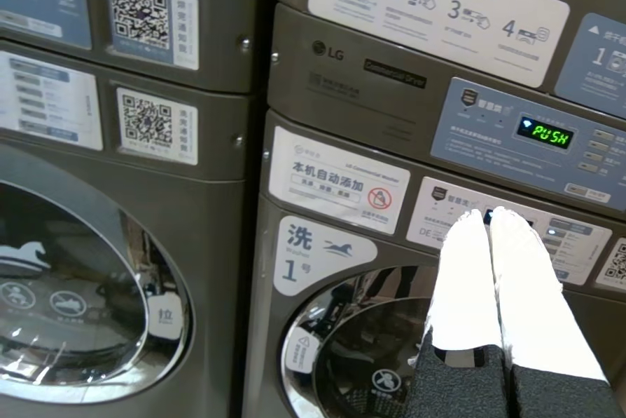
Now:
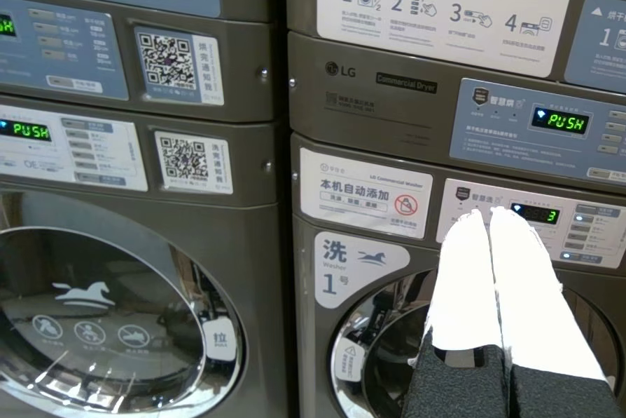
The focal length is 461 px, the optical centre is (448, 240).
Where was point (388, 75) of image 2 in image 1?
[377, 63]
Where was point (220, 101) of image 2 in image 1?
[194, 65]
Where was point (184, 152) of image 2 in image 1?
[148, 114]
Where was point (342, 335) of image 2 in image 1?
[297, 324]
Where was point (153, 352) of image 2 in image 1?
[88, 323]
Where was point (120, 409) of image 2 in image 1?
[44, 381]
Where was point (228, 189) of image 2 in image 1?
[192, 160]
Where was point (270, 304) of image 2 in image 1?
[224, 285]
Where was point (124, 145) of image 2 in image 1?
[80, 98]
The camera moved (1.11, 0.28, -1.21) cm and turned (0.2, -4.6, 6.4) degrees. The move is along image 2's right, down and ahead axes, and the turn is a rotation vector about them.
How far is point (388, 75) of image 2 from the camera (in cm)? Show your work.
In image 1: (377, 63)
Lens distortion: small
With the camera's turn undone = (377, 63) rotated by (-0.2, 4.6, -6.4) degrees = (396, 74)
Disparity in x = 396 - 388 = 8 px, too small to triangulate
Depth ≈ 56.6 cm
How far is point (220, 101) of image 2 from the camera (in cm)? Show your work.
In image 1: (194, 65)
Lens distortion: small
With the camera's turn undone = (194, 65) rotated by (-0.2, 4.6, -6.4) degrees = (224, 100)
Disparity in x = 224 - 220 = 4 px, too small to triangulate
Depth ≈ 61.6 cm
